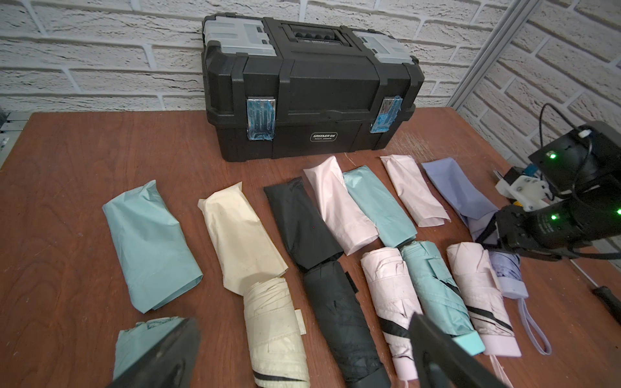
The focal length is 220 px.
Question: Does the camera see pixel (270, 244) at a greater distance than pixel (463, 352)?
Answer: yes

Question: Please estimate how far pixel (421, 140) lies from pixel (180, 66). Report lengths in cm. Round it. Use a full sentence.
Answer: A straight line from pixel (421, 140) to pixel (180, 66) would be 64 centimeters long.

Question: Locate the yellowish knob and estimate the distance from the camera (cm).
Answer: I don't see the yellowish knob anywhere in the frame.

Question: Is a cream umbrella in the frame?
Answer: yes

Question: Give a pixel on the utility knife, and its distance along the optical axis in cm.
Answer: I don't see the utility knife anywhere in the frame.

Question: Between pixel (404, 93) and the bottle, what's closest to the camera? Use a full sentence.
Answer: I can't answer that: there isn't a bottle in the photo.

